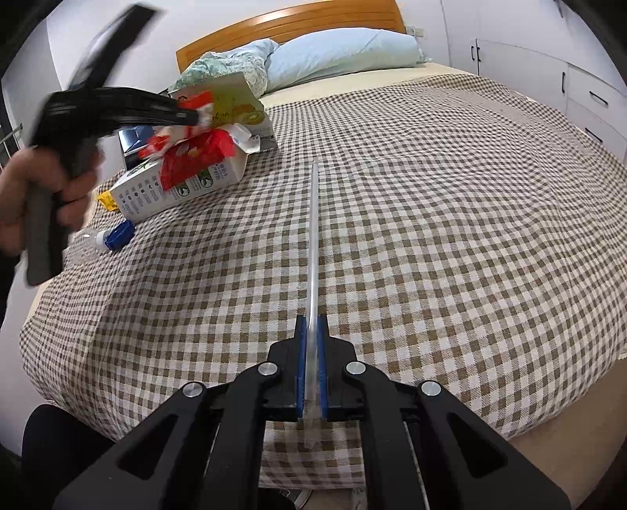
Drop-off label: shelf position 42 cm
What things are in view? Bed, pillows, boxes, bottle, cabinets, hand-held device, gripper
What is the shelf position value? The shelf position is 42 cm.
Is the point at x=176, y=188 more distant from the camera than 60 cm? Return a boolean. False
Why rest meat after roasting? Resting helps the meat keep its juices when it is sliced.
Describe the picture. A black gripper holds a long clear strip over a bed with a checked cover, while a hand holds a black device beside some packages.
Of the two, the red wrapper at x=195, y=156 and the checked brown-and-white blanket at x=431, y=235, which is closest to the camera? The checked brown-and-white blanket is nearer the lens.
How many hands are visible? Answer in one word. One
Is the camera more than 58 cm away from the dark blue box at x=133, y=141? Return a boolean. False
